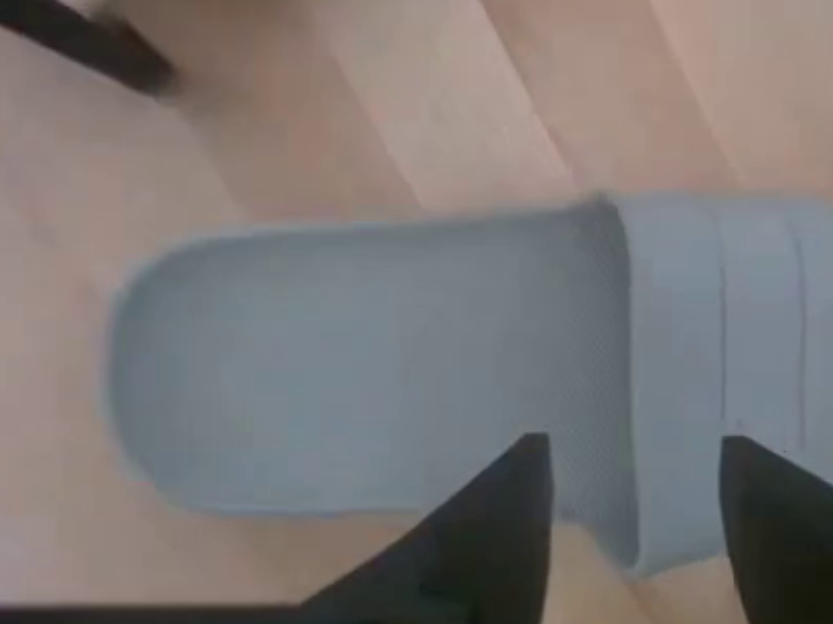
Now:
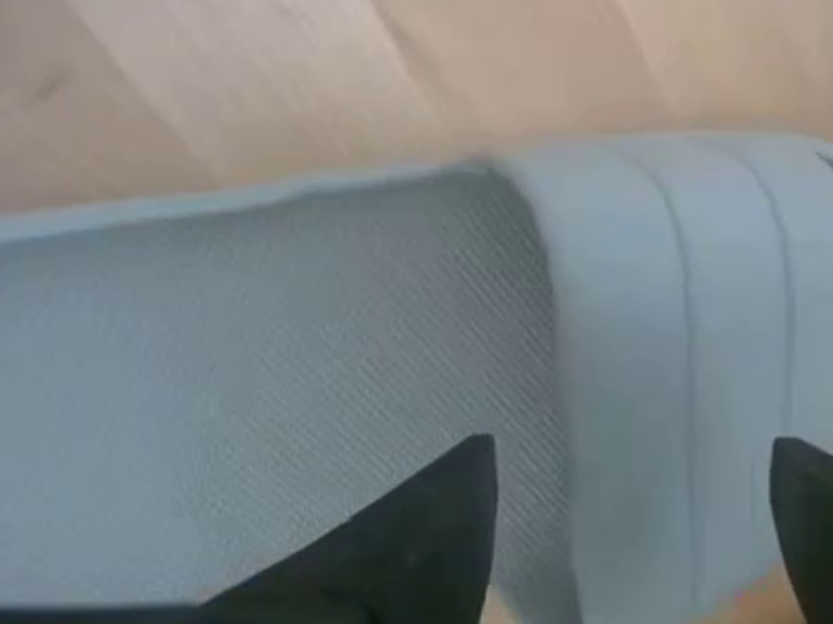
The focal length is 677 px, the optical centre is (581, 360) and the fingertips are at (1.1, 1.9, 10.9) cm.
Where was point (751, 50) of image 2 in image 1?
[805, 139]
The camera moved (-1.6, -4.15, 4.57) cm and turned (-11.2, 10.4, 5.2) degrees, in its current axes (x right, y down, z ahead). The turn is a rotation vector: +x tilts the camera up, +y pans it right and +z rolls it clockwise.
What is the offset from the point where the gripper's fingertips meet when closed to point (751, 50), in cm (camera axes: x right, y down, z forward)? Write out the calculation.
Same point in image 1: (805, 139)
Lens distortion: small
With the camera's turn undone = (805, 139) rotated by (11.2, -10.4, -5.2) degrees = (661, -22)
Parallax in x = 661 - 751 = -90 px
Pixels from centre = 661 - 581 = 80 px
Depth = (focal length * move right - pixels from centre * move ahead) / parallax = (677 * (-1.6) - 80 * 4.57) / (-90) = (-1083.2 - 365.6) / (-90) = -1448.8 / (-90) = 16.1 cm
Right of the camera = (x - centre x) * depth / focal length = (751 - 581) * 16.1 / 677 = 4.0 cm
Down from the camera = (y - centre y) * depth / focal length = (50 - 360) * 16.1 / 677 = -7.4 cm
From the fingertips = (right, down, depth) - fingertips = (4.0, -7.4, 16.1) - (1.1, 1.9, 10.9) = (2.9, -9.3, 5.2) cm
Between the fingers? no
